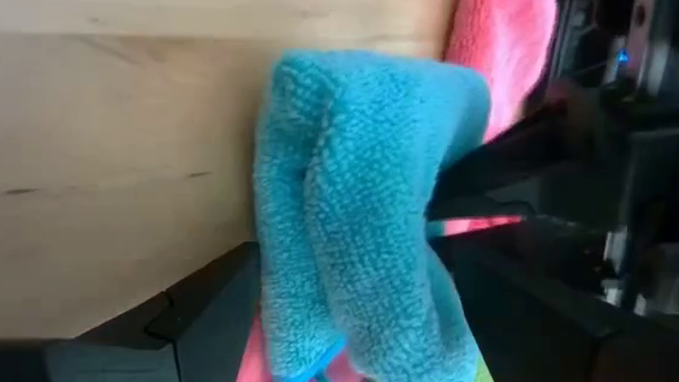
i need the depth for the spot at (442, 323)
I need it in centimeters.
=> approximately 10.5 centimeters
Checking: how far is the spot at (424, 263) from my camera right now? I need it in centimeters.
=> approximately 10.2 centimeters
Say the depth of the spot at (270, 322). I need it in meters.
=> approximately 0.108 meters
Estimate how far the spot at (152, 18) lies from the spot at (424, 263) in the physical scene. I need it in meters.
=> approximately 0.082 meters
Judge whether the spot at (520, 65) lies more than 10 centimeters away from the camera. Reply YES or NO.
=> YES
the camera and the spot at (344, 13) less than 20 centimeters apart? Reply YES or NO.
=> YES
